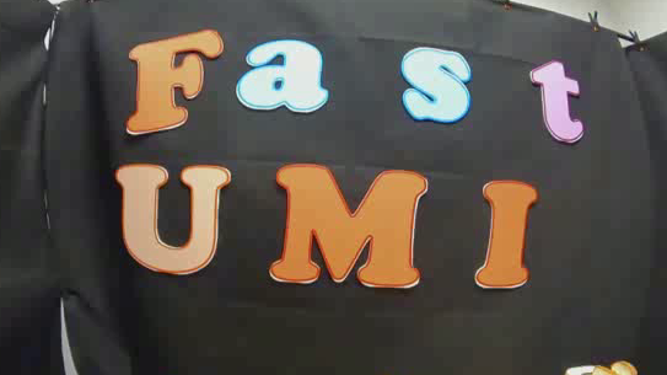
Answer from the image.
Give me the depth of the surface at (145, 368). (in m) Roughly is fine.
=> around 0.92 metres
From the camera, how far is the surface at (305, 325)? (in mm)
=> around 893 millimetres
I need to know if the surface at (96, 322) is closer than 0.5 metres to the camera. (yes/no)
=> no
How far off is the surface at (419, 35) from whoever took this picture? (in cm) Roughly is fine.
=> around 99 centimetres
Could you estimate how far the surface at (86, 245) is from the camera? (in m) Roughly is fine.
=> around 0.94 metres
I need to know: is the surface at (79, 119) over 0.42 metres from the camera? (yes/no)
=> yes
